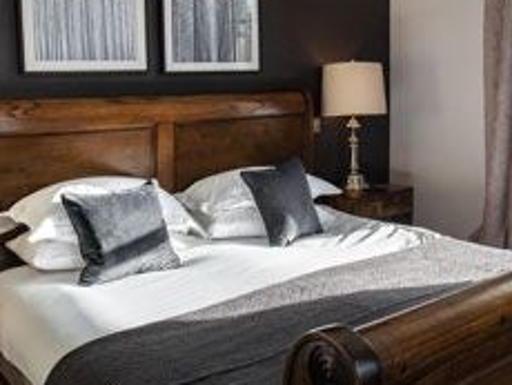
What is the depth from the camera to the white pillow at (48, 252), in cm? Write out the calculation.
Edge pixels: (5, 246), (82, 260)
True span across the view ≈ 30.0 cm
Span in the image = √((82 − 5)² + (260 − 246)²) = 78 px
Focal length ≈ 640 px
Depth = focal length × true span / span in the image = 640 × 30.0 / 78 = 246.2 cm
